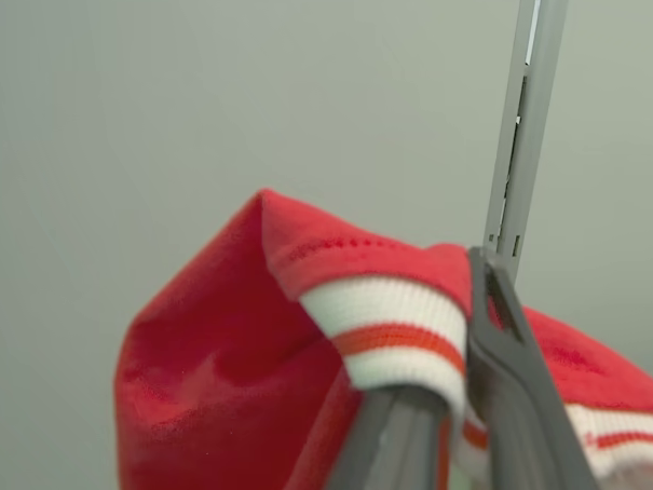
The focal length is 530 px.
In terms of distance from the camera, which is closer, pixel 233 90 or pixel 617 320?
pixel 233 90

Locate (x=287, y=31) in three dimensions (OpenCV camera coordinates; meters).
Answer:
(-0.038, -0.222, 0.562)

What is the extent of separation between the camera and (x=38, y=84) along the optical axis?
19.57 inches

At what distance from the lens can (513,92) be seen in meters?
0.700

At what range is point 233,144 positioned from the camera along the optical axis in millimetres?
576

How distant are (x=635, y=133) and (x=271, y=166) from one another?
24.32 inches

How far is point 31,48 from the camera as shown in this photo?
0.487 metres

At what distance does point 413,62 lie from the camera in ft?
2.061

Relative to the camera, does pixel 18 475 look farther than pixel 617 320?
No

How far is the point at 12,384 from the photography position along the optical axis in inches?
22.19

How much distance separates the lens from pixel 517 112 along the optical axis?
2.366ft

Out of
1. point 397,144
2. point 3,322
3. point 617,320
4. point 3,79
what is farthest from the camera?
point 617,320

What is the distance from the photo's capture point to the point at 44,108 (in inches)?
19.85

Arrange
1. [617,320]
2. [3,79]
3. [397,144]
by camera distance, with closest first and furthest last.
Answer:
1. [3,79]
2. [397,144]
3. [617,320]

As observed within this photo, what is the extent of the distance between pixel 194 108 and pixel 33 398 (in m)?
0.322

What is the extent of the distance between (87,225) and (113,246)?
30 mm

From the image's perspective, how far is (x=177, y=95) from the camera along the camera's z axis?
54.1cm

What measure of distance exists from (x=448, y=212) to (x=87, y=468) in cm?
51.0

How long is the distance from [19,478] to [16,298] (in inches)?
7.59

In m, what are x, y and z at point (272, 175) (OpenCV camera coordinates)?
(-0.055, -0.077, 0.599)

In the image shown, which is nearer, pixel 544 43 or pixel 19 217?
pixel 19 217

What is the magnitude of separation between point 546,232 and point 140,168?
0.579 meters

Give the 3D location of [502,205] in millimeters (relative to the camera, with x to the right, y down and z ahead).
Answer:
(261, -60, 753)
